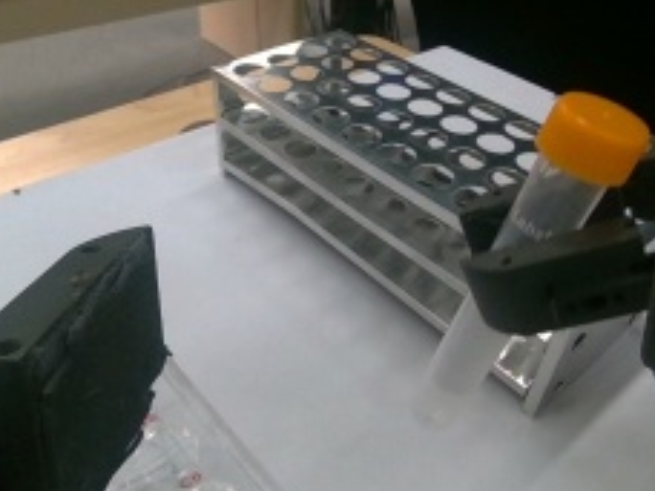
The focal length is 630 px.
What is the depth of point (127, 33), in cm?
233.7
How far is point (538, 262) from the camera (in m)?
0.136
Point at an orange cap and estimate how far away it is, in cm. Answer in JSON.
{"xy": [596, 136], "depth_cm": 12.5}
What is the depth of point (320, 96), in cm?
33.8
